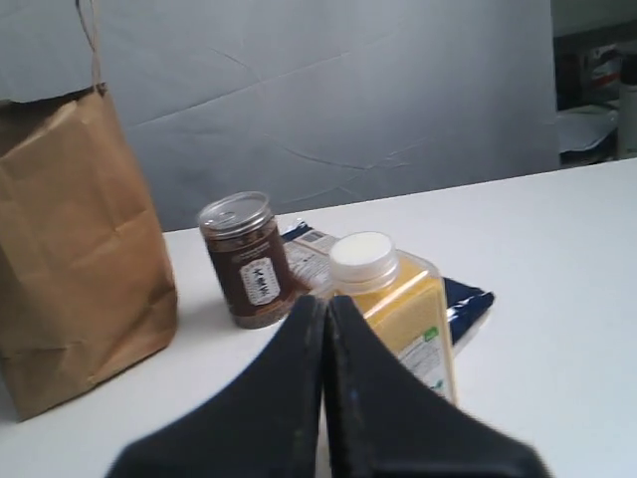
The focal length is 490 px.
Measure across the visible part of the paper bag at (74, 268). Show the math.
True size ≈ 31.4 cm
Opposite edges: (38, 101), (100, 382)
Apparent size = √((100 - 38)² + (382 - 101)²) = 288 px
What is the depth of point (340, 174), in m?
0.89
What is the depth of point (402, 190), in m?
0.89
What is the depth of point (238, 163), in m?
0.90
